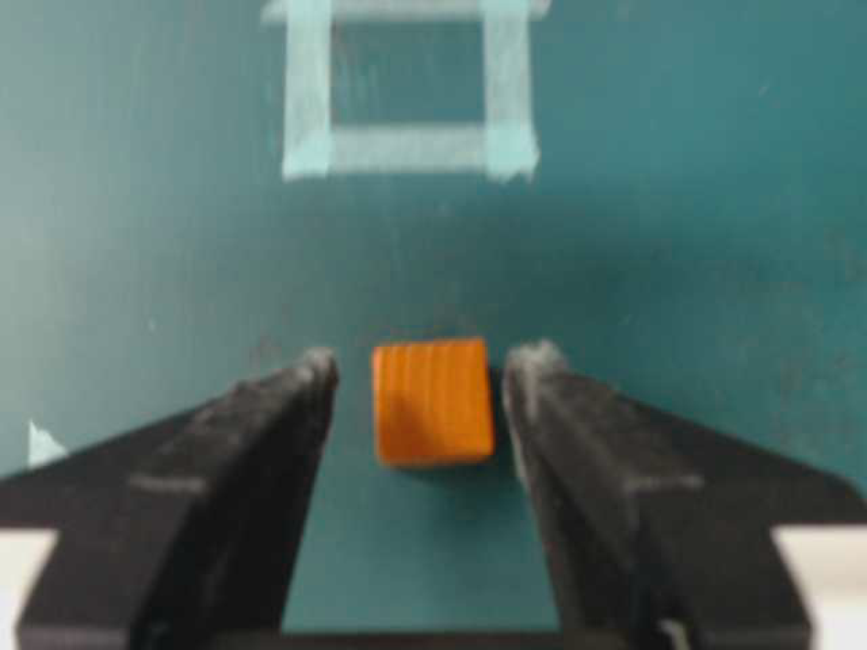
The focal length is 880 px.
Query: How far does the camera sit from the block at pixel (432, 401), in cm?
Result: approx. 18.2 cm
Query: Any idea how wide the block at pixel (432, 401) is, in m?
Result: approx. 0.025 m
